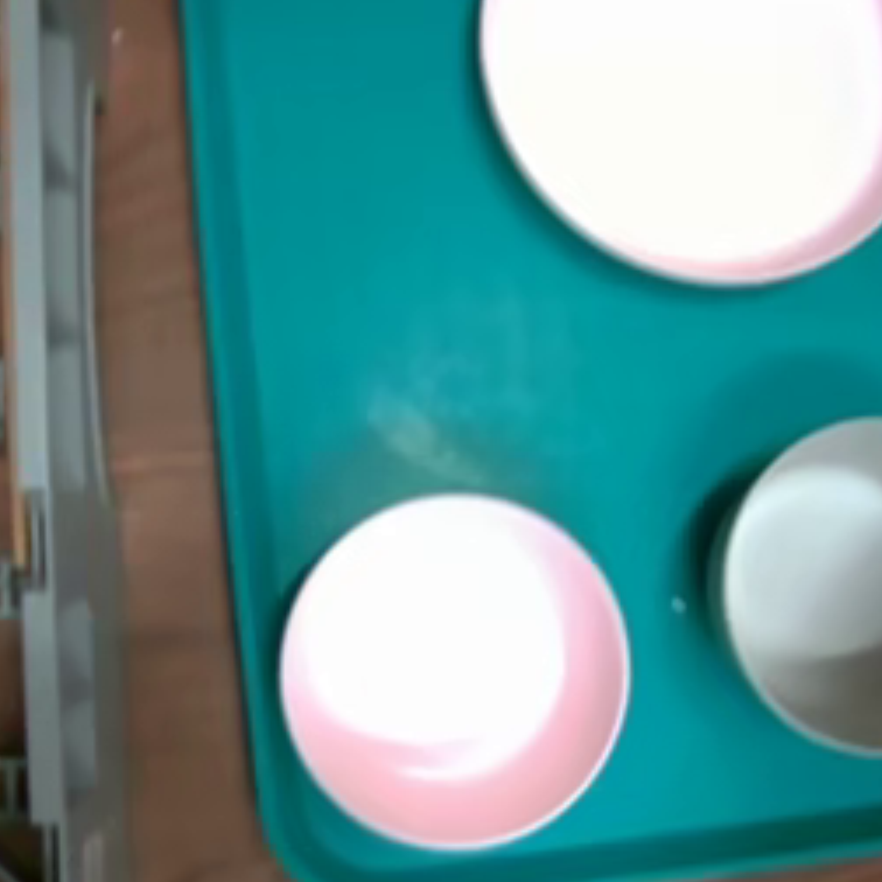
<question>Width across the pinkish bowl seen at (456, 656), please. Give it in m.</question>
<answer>0.120m or so.</answer>
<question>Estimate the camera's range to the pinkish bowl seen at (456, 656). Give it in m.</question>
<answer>Approximately 0.434m.</answer>
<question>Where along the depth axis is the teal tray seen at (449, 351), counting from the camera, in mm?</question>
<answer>Its depth is about 442mm.</answer>
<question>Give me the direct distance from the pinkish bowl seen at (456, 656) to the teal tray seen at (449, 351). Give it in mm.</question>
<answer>Roughly 117mm.</answer>
